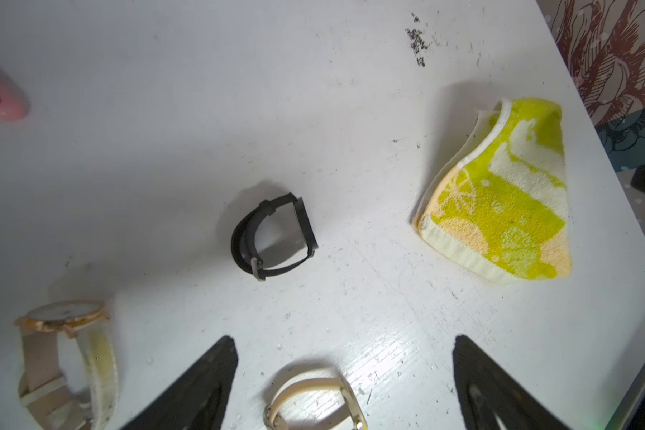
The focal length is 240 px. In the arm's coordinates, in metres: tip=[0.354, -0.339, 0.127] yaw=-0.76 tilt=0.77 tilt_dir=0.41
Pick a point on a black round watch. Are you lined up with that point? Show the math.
Black round watch: at (274, 236)
Spot straight below the gripper: (294, 307)
Offset right in the image ≈ -0.020 m
Offset up in the image ≈ 0.053 m
Image right, in the arm's axes = (cos(yaw), sin(yaw)) = (cos(-0.76), sin(-0.76)) = (0.725, -0.689)
Image up, in the arm's axes = (-sin(yaw), cos(yaw)) = (0.689, 0.725)
Move = offset right * image right + offset up * image up = -0.020 * (0.725, -0.689) + 0.053 * (0.689, 0.725) = (0.022, 0.052) m
Target = tip + move = (0.354, -0.339) + (0.022, 0.052) = (0.376, -0.287) m
Length of the move = sqrt(0.022^2 + 0.052^2) = 0.056 m
Lined up (within 0.02 m)? 0.056 >= 0.02, so no
